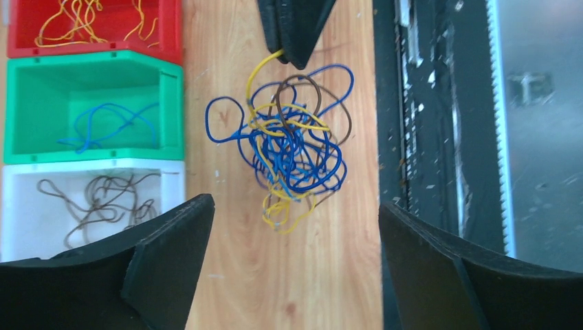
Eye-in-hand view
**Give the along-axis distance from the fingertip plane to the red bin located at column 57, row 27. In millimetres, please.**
approx. 291 millimetres

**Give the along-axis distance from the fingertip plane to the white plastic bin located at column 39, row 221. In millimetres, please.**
approx. 87 millimetres

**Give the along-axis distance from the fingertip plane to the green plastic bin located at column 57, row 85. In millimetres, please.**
approx. 238 millimetres

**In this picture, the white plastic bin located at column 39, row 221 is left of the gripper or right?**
left

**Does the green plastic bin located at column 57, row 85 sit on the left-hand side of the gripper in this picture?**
yes

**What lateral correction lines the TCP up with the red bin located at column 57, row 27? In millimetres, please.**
left: 310 millimetres

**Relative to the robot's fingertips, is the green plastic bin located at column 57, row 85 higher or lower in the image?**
higher

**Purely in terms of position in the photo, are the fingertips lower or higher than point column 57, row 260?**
higher

